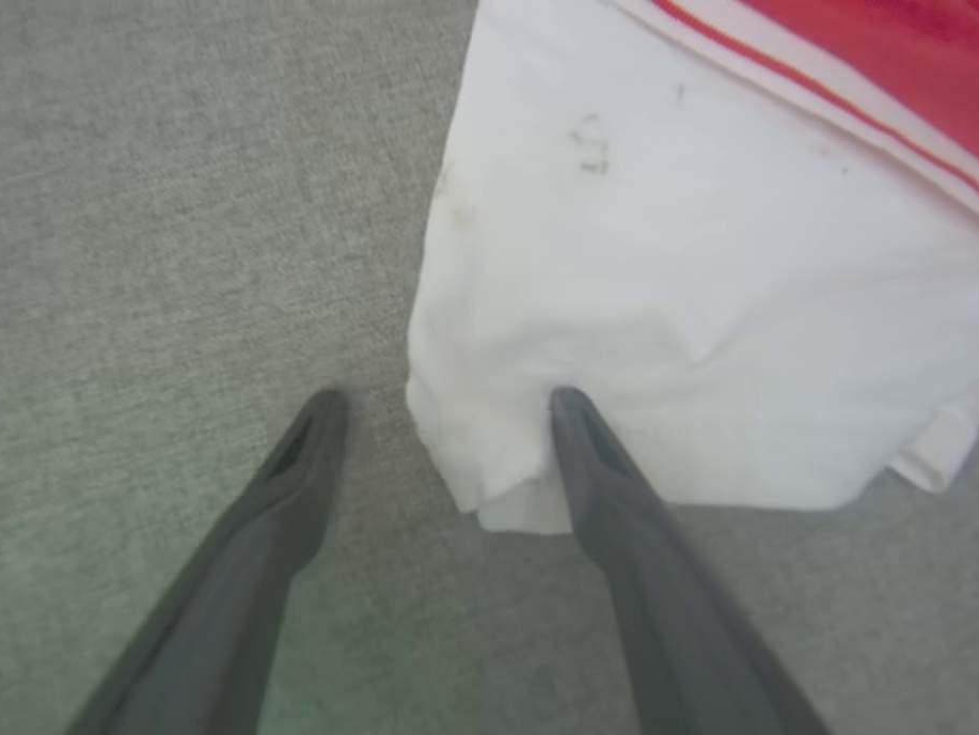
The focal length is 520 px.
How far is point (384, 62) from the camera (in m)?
0.111
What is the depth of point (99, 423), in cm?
9.5
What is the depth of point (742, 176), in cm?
10.6
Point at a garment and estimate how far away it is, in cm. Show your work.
Pixel: (707, 257)
Endpoints: (780, 78), (780, 506)
Apparent size = 506 - 78 = 428 px
Real size: about 8.8 cm
Distance = focal length * real size / apparent size = 520 * 8.8 / 428 = 10.7 cm
